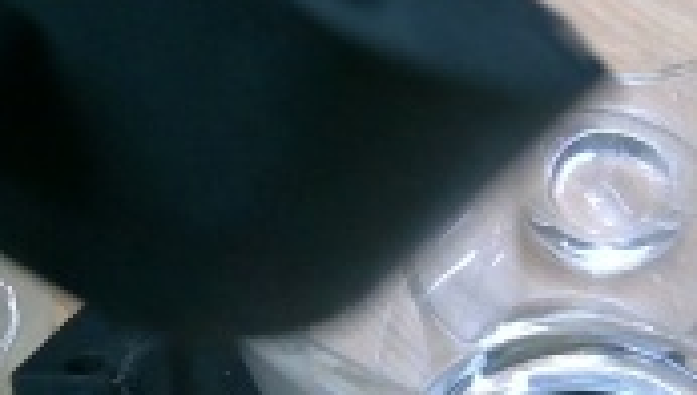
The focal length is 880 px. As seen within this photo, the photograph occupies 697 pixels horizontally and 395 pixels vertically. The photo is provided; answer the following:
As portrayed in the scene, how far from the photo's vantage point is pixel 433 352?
0.120 meters

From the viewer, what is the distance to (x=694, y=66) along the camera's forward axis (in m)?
0.092

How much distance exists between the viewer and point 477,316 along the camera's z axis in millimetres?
118

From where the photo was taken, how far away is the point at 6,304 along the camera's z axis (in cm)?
23.4

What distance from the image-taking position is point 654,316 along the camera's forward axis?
114 millimetres

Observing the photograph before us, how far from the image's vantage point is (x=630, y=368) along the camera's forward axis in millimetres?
119

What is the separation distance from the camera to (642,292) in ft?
0.368

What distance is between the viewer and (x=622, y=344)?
0.118 meters

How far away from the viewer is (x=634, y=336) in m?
0.117
